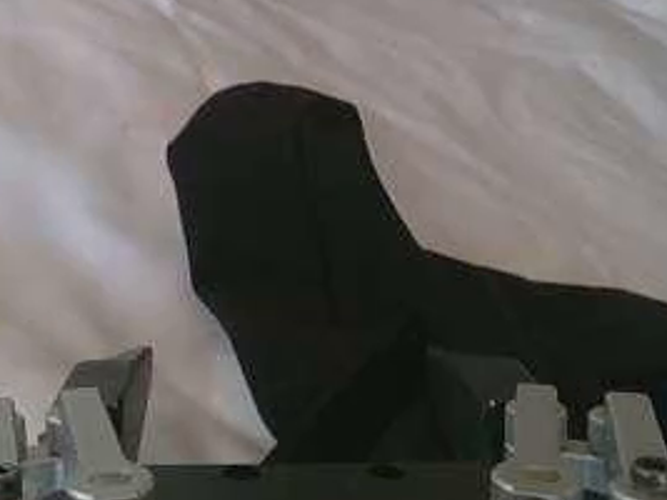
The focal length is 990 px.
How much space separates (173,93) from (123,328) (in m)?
0.150

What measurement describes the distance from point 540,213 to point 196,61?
0.595ft

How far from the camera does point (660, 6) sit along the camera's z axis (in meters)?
1.327

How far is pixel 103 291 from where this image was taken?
0.277 meters

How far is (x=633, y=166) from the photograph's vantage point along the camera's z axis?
0.620 meters

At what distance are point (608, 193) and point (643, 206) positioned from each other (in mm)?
21

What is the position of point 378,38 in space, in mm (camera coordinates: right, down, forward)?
(29, -138, 638)

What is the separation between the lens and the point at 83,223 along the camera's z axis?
29.9 cm

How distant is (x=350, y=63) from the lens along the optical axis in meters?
0.564

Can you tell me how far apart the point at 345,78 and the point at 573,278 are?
6.99 inches

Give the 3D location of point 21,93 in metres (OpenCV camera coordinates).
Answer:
(-0.115, -0.057, 0.352)

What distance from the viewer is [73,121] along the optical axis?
0.348 metres

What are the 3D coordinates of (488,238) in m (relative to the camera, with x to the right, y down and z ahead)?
(0.065, -0.006, 0.429)

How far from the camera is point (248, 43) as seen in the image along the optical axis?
50.4 cm

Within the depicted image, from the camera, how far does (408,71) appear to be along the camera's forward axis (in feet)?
1.975

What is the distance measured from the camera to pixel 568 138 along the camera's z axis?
2.016 feet
